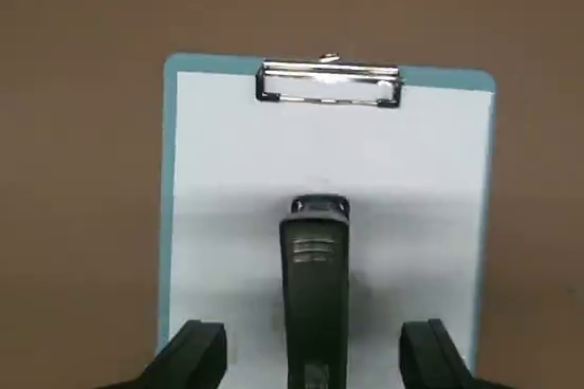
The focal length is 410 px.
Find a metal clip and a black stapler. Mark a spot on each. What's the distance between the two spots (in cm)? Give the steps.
Metal clip: at (330, 82), depth ≈ 27.1 cm
Black stapler: at (316, 292), depth ≈ 20.7 cm
Difference in the image plane ≈ 12.4 cm
Depth difference = 27.1 - 20.7 = 6.4 cm
Straight-line distance = √(difference in the image plane² + depth difference²) = √(12.4² + 6.4²) = 14.0 cm
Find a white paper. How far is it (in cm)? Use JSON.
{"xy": [234, 153], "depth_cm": 27.5}
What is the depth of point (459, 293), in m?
0.283
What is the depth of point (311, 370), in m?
0.218
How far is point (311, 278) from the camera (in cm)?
20.4
